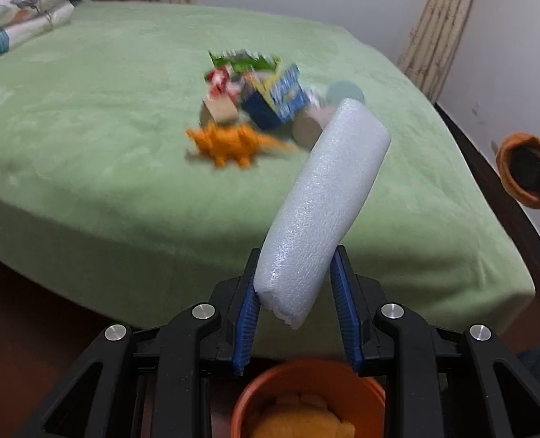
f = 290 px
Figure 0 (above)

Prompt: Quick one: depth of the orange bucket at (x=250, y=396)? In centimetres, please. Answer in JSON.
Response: {"result_cm": 35.0}

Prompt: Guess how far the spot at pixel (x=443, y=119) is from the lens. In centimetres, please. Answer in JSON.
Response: {"result_cm": 200.9}

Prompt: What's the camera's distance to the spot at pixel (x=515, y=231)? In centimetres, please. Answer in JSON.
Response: {"result_cm": 120.1}

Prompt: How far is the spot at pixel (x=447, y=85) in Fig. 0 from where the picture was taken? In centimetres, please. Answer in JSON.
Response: {"result_cm": 199.4}

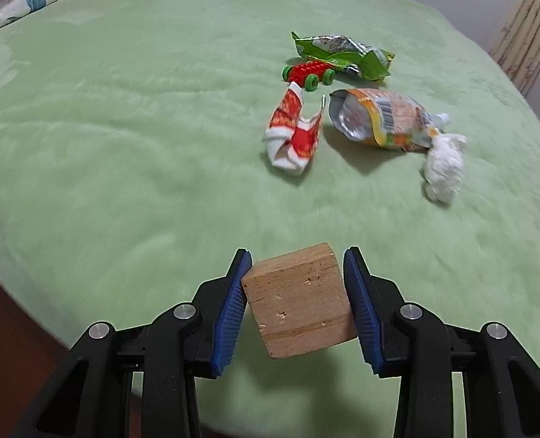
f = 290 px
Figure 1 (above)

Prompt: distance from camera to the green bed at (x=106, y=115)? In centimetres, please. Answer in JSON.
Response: {"result_cm": 23.9}

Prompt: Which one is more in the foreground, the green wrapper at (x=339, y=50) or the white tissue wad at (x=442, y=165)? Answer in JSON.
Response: {"result": "white tissue wad"}

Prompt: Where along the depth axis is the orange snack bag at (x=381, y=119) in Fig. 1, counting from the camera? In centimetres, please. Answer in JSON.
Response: {"result_cm": 21.3}

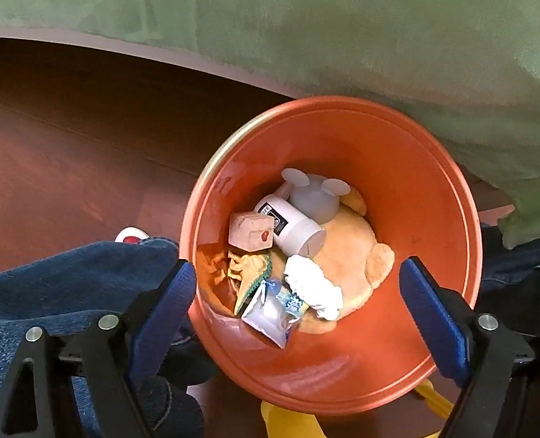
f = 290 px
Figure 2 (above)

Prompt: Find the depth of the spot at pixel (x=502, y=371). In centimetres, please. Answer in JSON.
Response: {"result_cm": 4.8}

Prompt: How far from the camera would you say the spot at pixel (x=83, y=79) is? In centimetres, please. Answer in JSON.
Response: {"result_cm": 46.8}

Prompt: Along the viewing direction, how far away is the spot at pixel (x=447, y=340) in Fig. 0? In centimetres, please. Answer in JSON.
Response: {"result_cm": 6.8}

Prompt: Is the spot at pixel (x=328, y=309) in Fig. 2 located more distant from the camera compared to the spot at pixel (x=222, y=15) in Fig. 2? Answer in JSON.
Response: {"result": true}

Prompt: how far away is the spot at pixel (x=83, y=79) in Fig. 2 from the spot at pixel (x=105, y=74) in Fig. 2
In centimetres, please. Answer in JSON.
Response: {"result_cm": 5.6}

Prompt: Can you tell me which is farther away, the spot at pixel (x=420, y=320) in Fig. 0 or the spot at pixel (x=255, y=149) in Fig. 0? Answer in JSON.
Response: {"result": "spot at pixel (x=255, y=149) in Fig. 0"}

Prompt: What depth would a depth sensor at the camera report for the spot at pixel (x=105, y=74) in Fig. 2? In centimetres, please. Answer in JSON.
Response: {"result_cm": 47.0}

